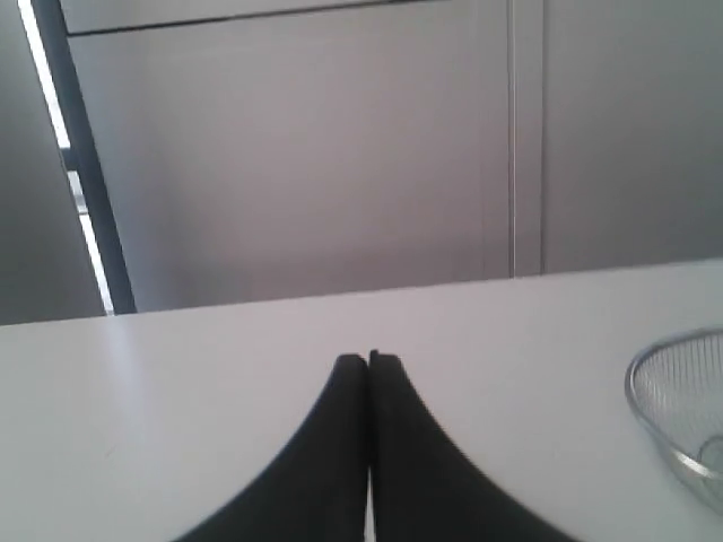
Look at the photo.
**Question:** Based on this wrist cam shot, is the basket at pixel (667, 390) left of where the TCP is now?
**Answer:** No

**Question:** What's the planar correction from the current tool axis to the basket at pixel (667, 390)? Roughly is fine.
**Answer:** Right: 24 cm, then down: 19 cm

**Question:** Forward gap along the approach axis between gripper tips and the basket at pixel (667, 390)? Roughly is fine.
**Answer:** Roughly 28 cm

